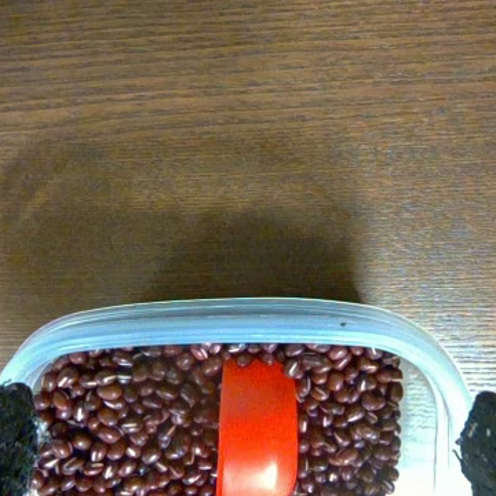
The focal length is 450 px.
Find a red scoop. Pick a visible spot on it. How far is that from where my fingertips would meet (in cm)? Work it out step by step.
Where the fingertips would meet: at (255, 410), depth ≈ 9.5 cm
Red scoop: at (258, 404), depth ≈ 16.1 cm
Ahead = object depth − fingertip depth = 16.1 − 9.5 = 6.6 cm
Right of the fingertips ≈ 0.1 cm
Down from the fingertips ≈ 2.2 cm
Total distance = √(ahead² + right² + down²) = √(6.6² + 0.1² + 2.2²) = 7.0 cm
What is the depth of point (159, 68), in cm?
19.5
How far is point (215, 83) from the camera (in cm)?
19.5
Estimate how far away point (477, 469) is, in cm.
9.1
